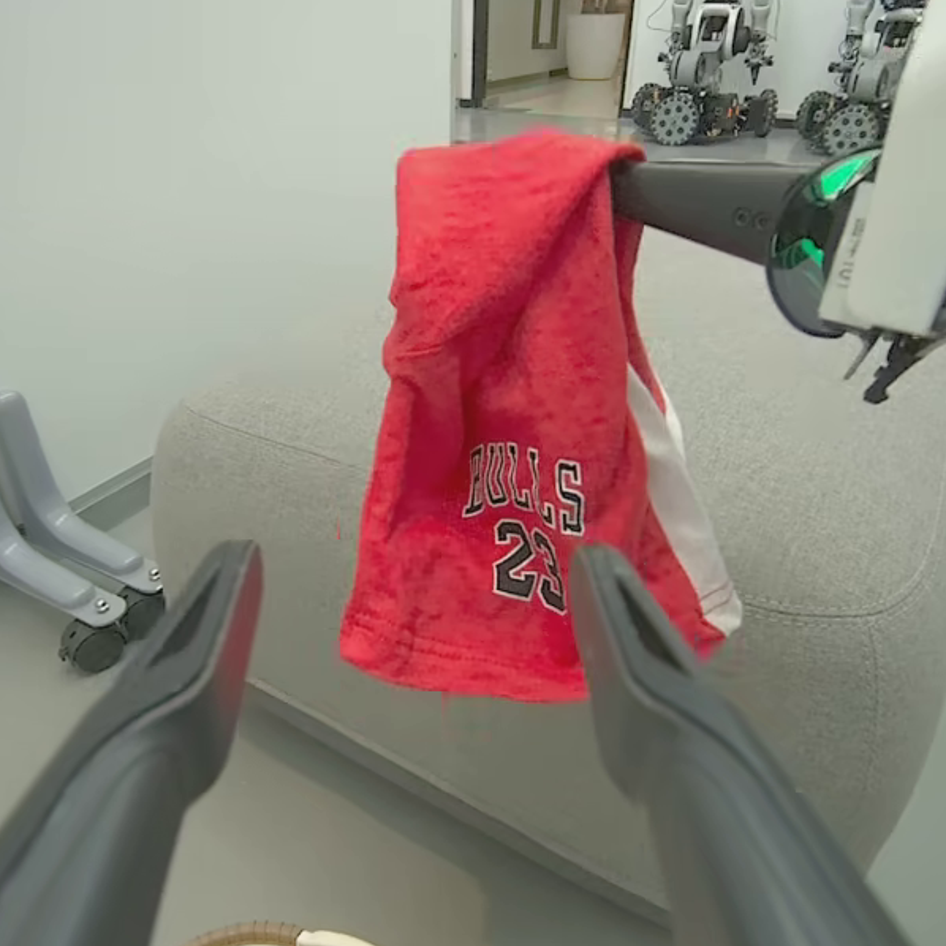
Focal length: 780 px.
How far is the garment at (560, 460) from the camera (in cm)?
25.0
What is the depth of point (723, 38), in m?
3.205
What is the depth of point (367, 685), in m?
0.536
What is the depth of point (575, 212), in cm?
23.2
